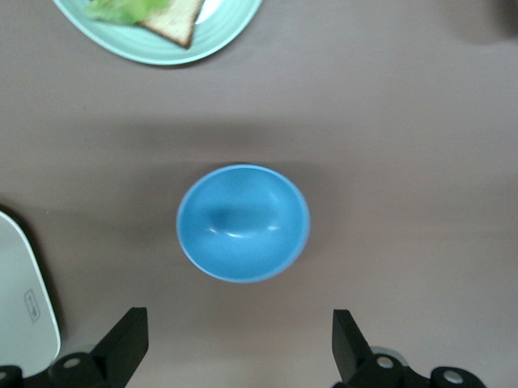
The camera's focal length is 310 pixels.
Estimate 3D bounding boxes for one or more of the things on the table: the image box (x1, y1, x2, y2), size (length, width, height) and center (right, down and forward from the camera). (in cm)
1. blue bowl: [176, 165, 310, 283]; [13.3, 12.4, 5.3]; [-1.8, 2.9, 35.1] cm

